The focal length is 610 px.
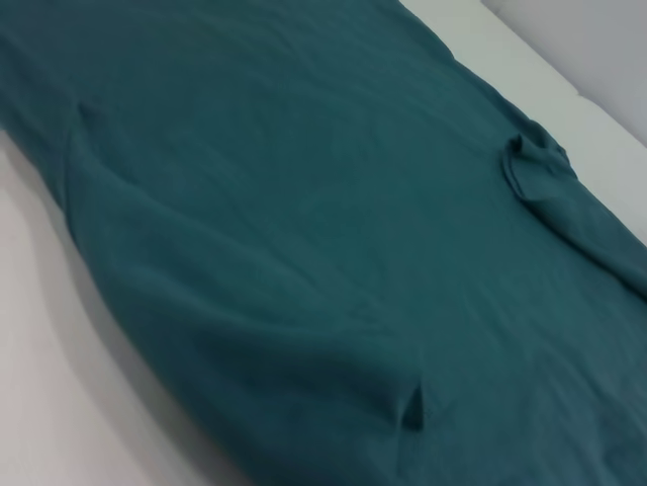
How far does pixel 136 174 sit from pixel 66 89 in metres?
0.06

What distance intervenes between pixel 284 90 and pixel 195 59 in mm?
63

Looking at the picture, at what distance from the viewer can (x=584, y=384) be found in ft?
1.12

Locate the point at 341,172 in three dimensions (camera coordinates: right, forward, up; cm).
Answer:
(1.5, 37.5, 4.6)

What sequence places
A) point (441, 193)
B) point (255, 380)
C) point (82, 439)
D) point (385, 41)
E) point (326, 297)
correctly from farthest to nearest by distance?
point (385, 41) → point (441, 193) → point (326, 297) → point (255, 380) → point (82, 439)

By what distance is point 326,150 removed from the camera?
38.6 centimetres

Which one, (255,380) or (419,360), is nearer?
(255,380)

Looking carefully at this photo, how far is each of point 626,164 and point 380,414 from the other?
23.27 inches

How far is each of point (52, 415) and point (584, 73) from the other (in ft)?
2.86

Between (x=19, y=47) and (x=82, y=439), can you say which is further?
(x=19, y=47)

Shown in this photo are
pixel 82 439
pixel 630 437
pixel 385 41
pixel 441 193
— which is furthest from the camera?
pixel 385 41

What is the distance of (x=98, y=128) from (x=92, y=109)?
0.02 m

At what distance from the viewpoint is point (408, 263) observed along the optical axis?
1.113 ft

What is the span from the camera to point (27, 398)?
0.20 metres

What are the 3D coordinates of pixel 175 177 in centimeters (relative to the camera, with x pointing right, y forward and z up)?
(-6.6, 29.0, 3.3)

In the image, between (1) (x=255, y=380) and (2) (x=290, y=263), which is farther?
(2) (x=290, y=263)

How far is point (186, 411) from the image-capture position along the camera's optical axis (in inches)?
8.57

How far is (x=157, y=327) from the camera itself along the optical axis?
22.1cm

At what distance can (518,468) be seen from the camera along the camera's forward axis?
0.27m

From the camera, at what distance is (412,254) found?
13.69 inches

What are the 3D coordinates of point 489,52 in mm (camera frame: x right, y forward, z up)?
(217, 778, 245)

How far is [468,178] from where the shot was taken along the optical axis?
1.509ft

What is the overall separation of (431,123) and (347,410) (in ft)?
1.05
